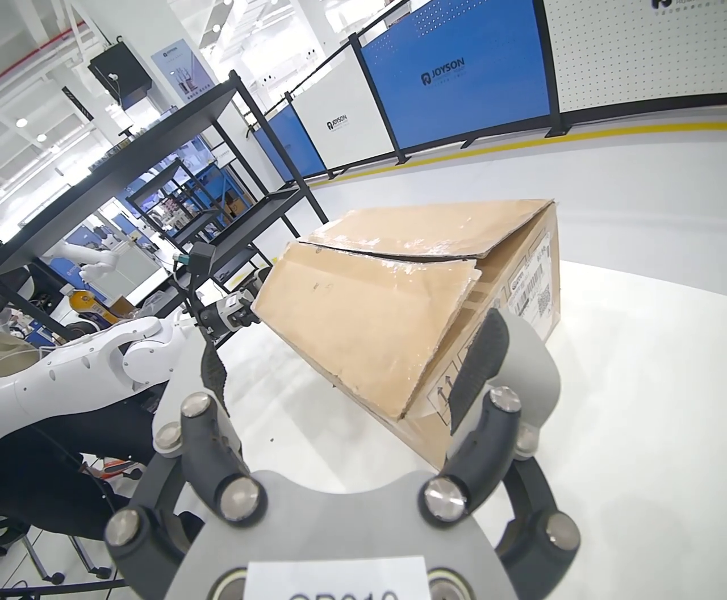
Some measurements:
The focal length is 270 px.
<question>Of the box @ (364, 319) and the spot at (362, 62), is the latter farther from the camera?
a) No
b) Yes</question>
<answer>b) Yes</answer>
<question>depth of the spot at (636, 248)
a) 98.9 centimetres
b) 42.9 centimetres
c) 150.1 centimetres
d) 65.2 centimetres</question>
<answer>a) 98.9 centimetres</answer>
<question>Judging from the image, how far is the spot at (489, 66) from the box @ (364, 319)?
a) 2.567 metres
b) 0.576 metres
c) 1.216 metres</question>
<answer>a) 2.567 metres</answer>
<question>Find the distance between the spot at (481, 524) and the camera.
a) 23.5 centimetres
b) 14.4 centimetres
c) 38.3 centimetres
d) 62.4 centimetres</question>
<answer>a) 23.5 centimetres</answer>
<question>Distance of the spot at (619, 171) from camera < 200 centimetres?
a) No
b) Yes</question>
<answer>b) Yes</answer>
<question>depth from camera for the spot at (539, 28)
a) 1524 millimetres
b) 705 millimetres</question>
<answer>a) 1524 millimetres</answer>
